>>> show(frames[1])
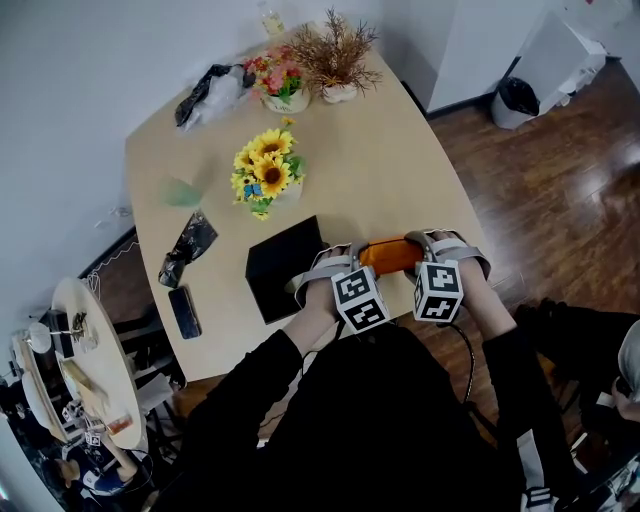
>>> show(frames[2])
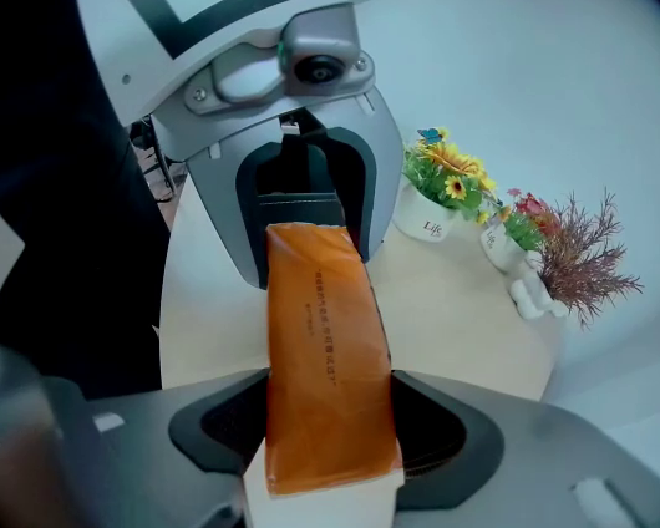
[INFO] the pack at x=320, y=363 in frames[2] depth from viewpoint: 9.5 cm.
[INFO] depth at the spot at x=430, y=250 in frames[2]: 32.9 cm.
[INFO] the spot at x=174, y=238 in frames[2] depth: 22.6 cm.
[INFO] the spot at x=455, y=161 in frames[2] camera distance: 24.9 cm.
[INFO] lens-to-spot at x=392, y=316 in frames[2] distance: 22.9 cm.
